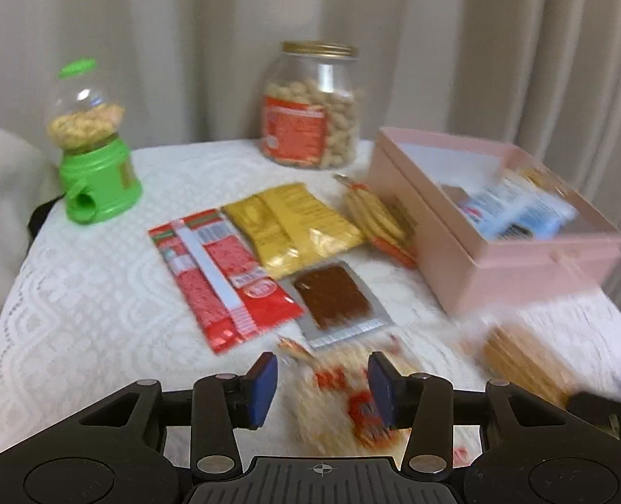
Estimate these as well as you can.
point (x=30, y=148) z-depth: 26.5 cm
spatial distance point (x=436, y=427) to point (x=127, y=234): 29.3 cm
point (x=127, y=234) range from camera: 28.8 cm
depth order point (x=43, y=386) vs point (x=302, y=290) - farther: point (x=302, y=290)
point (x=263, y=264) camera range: 26.4 cm
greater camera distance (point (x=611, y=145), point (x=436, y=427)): point (x=611, y=145)
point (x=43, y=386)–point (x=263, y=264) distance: 17.8 cm
